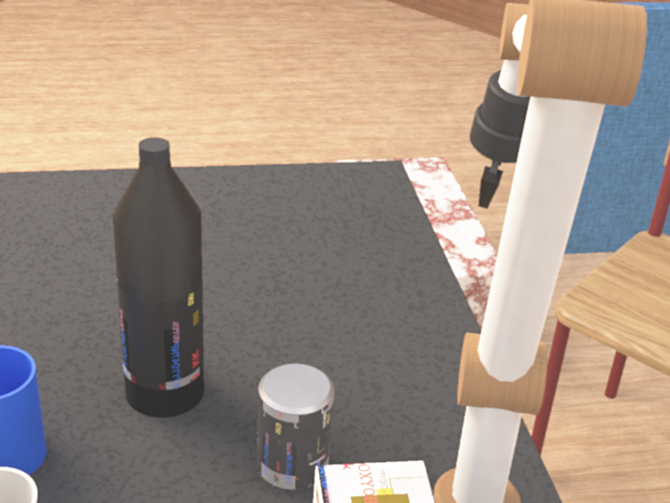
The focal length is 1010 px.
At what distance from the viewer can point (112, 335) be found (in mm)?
1213

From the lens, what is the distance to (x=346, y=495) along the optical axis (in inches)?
31.17

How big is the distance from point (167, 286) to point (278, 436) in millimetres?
185

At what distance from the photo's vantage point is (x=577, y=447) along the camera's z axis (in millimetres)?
2276

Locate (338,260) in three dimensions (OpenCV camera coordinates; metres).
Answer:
(0.005, 0.013, 1.377)

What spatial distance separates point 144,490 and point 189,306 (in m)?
0.19

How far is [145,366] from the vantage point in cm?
106.2

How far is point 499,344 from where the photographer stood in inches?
33.07

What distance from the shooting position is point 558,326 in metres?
1.95

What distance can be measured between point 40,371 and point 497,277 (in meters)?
0.59

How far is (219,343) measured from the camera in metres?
1.21

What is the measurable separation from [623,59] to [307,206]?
0.90 metres

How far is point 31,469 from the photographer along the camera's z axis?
3.340 feet

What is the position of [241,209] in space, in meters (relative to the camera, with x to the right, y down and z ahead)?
(-0.137, -0.062, 1.477)

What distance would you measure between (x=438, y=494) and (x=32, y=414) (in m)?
0.41

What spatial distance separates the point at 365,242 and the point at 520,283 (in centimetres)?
64.8

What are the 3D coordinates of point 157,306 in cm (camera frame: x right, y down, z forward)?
(-18.0, 5.6, 101.7)

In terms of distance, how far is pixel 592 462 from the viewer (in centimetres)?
223.9
